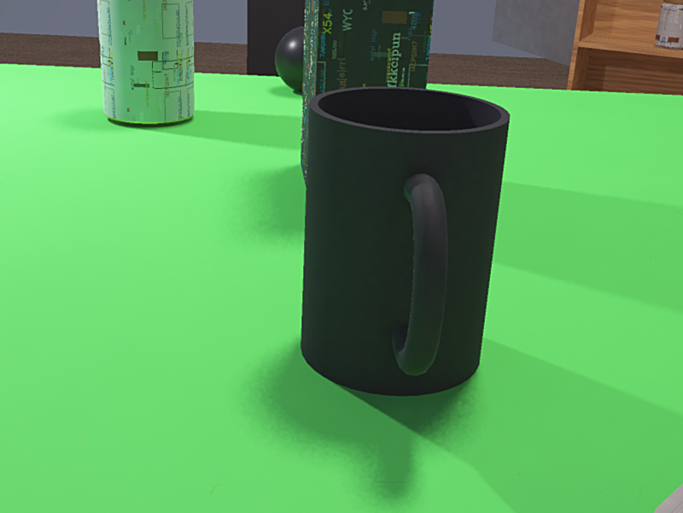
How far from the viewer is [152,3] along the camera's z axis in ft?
1.93

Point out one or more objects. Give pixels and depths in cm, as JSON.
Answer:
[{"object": "mug", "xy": [380, 236], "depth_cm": 28.2}]

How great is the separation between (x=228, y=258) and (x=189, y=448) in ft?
0.50

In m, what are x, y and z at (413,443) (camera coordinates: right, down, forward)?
(0.023, 0.060, 0.278)

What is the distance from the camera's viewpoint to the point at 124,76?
606 millimetres

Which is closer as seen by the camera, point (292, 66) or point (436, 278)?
point (436, 278)

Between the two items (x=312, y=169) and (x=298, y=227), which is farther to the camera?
(x=298, y=227)

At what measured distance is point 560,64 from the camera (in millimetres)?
4688

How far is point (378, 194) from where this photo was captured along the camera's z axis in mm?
277

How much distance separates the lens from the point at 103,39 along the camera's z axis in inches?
23.91

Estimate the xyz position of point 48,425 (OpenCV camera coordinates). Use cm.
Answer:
(-9.4, 5.4, 27.7)

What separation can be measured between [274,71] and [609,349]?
224.5 centimetres

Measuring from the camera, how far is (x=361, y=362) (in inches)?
11.85

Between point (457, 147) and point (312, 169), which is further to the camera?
point (312, 169)

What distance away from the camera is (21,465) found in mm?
258

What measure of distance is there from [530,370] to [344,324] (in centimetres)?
7.7

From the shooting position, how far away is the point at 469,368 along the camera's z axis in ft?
1.03

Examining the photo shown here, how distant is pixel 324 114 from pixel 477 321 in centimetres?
9.1
